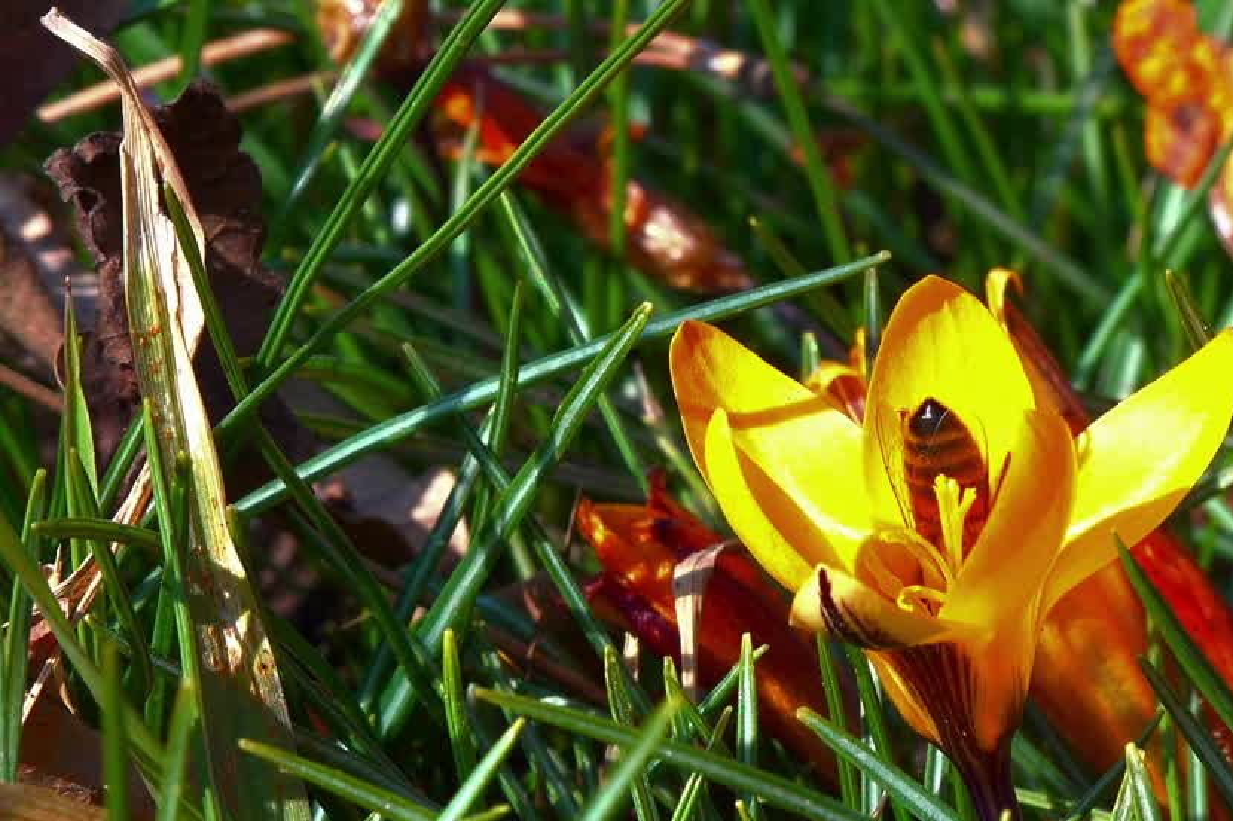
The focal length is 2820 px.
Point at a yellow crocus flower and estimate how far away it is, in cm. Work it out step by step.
Pixel: (943, 500)
Edges: (698, 466), (1154, 522)
Size in pixels = sqrt((1154 - 698)^2 + (522 - 466)^2) = 459 px
True size: about 3.6 cm
Depth = focal length * true size / size in pixels = 2820 * 3.6 / 459 = 22.1 cm
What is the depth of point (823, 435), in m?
0.232
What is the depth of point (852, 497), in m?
0.228
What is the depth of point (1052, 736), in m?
0.261
